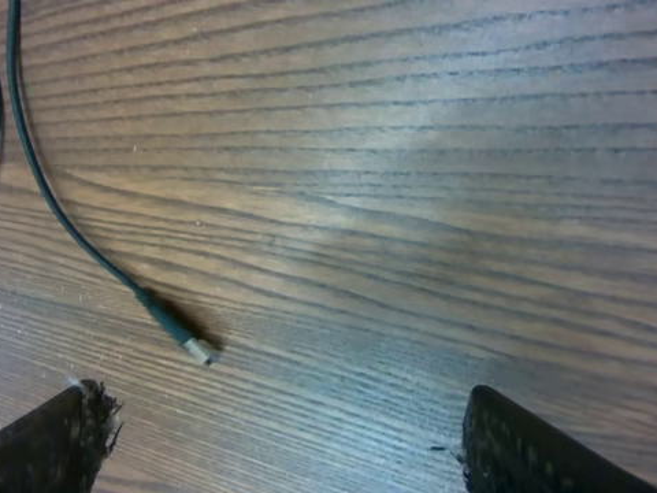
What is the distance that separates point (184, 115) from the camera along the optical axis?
0.627ft

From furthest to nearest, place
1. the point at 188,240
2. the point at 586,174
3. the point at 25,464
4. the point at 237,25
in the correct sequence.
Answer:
the point at 188,240
the point at 237,25
the point at 586,174
the point at 25,464

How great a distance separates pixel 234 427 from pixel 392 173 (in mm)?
142

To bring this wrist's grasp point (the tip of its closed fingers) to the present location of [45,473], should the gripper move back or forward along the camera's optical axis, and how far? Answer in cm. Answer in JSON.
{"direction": "back", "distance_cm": 2.9}

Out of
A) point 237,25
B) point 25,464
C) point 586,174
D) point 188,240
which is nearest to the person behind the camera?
point 25,464

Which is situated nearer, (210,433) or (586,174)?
(586,174)

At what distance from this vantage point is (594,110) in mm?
151

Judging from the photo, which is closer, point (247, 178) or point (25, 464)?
point (25, 464)

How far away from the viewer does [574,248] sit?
16.0cm

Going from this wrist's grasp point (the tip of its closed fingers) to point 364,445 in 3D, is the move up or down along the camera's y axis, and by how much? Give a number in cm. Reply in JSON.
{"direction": "down", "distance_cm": 5.3}

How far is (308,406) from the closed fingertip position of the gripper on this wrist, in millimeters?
112

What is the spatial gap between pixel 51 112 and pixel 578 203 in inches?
9.29

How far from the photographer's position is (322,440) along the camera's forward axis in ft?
0.660

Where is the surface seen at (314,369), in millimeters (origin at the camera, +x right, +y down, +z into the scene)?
(-7, 54, 196)

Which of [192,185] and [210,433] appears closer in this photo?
[192,185]

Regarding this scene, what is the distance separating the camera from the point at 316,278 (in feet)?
0.616

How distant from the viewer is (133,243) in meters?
0.211

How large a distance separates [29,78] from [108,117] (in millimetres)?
53

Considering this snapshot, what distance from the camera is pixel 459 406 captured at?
0.594 ft

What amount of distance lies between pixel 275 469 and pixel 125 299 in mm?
112

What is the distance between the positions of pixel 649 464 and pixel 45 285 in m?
0.283

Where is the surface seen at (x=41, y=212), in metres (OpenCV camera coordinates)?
(-0.153, -0.018, 0.224)

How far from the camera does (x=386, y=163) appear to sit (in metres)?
0.172

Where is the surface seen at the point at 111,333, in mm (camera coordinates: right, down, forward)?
(-114, 46, 225)

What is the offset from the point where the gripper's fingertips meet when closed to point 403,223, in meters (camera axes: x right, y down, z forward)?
(0.036, -0.043, 0.080)

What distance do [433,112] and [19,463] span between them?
0.155 metres

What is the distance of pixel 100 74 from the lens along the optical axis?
19.9 cm
